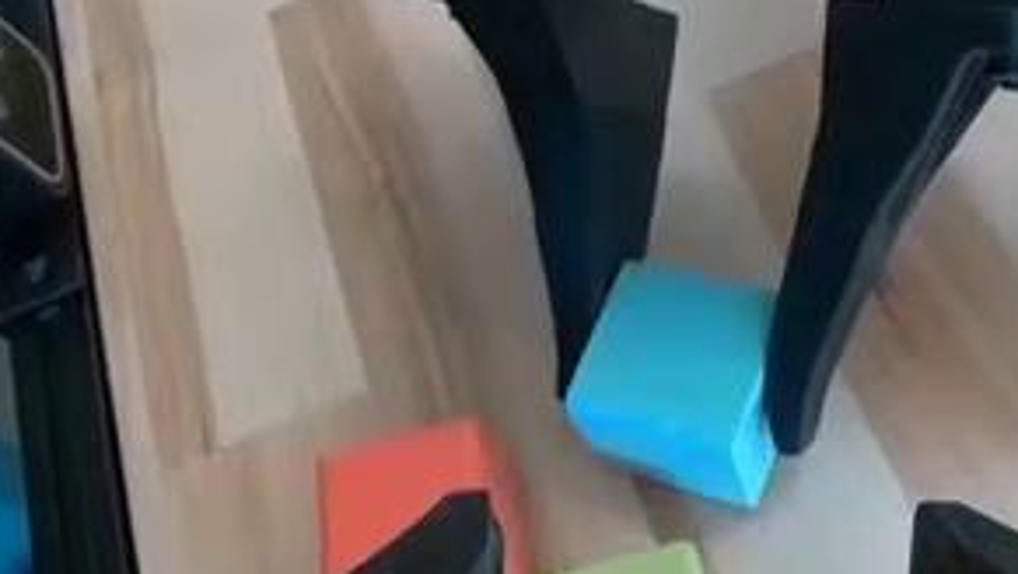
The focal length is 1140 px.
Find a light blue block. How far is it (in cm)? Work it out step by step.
Position in the image: (666, 393)
Edge pixels: (656, 473), (721, 280)
Size in pixels = √((721 − 656)² + (473 − 280)²) = 204 px
Real size ≈ 3.5 cm
Depth = focal length × real size / size in pixels = 1140 × 3.5 / 204 = 19.6 cm
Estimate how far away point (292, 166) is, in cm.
26.2
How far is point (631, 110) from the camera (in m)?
0.193
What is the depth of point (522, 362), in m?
0.228
